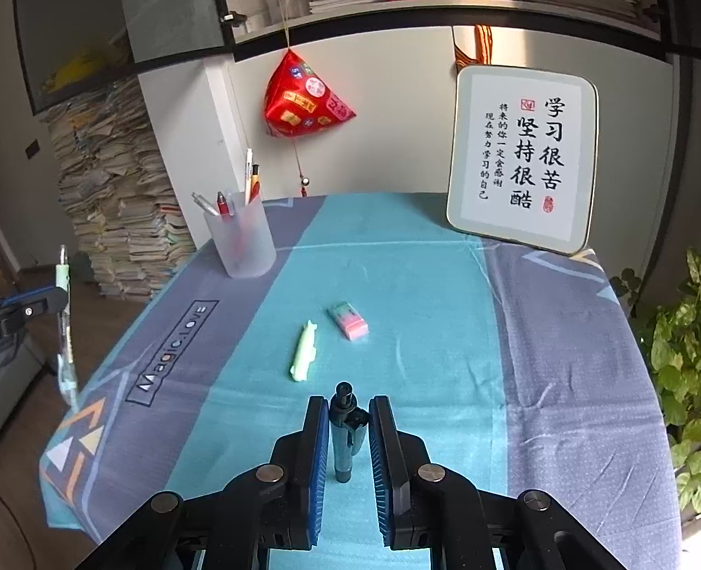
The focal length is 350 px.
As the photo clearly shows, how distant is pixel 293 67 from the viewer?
23.95 inches

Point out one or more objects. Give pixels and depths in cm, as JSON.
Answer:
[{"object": "frosted pen cup", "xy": [241, 242], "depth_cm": 40.7}, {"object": "framed calligraphy board", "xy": [522, 157], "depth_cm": 38.1}, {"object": "pink-and-teal eraser", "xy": [349, 321], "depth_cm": 32.5}, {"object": "dark teal pen", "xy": [345, 428], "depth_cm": 11.6}, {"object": "green highlighter", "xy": [304, 352], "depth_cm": 30.0}]

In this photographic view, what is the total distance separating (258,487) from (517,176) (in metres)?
0.439

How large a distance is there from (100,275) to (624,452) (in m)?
1.946

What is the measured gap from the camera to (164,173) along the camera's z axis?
0.948 m

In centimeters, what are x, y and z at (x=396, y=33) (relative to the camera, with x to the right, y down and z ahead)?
(9.4, -52.2, 57.5)

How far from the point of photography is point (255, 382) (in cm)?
29.1

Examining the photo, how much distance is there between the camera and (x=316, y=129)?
2.306ft

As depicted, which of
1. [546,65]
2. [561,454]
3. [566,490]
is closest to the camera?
[566,490]

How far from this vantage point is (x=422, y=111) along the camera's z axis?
2.187 ft

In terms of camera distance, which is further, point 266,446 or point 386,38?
point 386,38

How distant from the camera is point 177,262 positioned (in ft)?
3.915

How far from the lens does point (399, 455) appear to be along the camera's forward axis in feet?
0.260

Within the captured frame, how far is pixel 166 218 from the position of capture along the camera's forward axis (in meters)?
1.099

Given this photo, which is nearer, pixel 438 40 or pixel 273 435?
pixel 273 435

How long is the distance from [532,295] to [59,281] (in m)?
0.433

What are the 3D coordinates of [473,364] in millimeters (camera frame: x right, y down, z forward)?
(103, 65, 272)

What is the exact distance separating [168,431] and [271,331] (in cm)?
14.4
